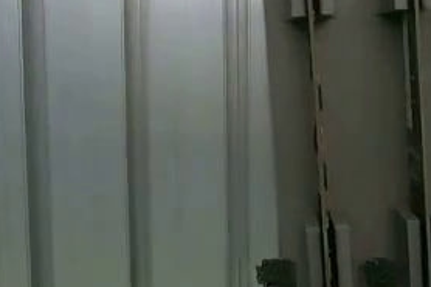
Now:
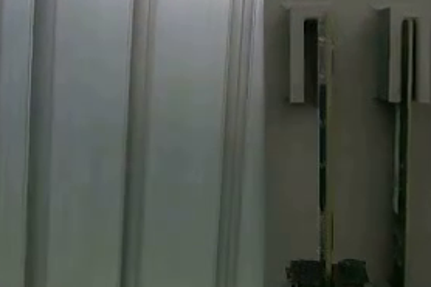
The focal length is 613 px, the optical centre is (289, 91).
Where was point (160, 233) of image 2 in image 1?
[167, 173]
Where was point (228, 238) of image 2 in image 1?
[238, 173]
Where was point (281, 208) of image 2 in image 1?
[290, 137]
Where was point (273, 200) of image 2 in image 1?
[282, 129]
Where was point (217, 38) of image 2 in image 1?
out of view
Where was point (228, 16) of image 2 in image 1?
out of view
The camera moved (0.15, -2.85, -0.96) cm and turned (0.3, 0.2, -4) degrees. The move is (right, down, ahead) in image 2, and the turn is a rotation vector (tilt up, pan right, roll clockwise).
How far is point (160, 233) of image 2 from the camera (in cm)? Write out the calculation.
Match in image 1: (167, 173)
Lens distortion: small
Corrected for the turn = (167, 173) rotated by (-0.3, -0.2, 4) degrees = (159, 168)
Shift in y = 168 − 233 = -65 px
Pixels from centre = 168 − 91 = 77 px
Depth = (focal length × move down − pixels from centre × move ahead) / shift = (613 × (-2.85) − 77 × (-0.96)) / (-65) = (-1747.05 − (-73.92)) / (-65) = -1673.13 / (-65) = 25.7 cm
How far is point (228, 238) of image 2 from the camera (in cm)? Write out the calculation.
Match in image 1: (238, 173)
Lens distortion: small
Corrected for the turn = (238, 173) rotated by (-0.3, -0.2, 4) degrees = (230, 172)
Shift in y = 172 − 238 = -66 px
Pixels from centre = 172 − 91 = 81 px
Depth = (focal length × move down − pixels from centre × move ahead) / shift = (613 × (-2.85) − 81 × (-0.96)) / (-66) = (-1747.05 − (-77.76)) / (-66) = -1669.29 / (-66) = 25.3 cm
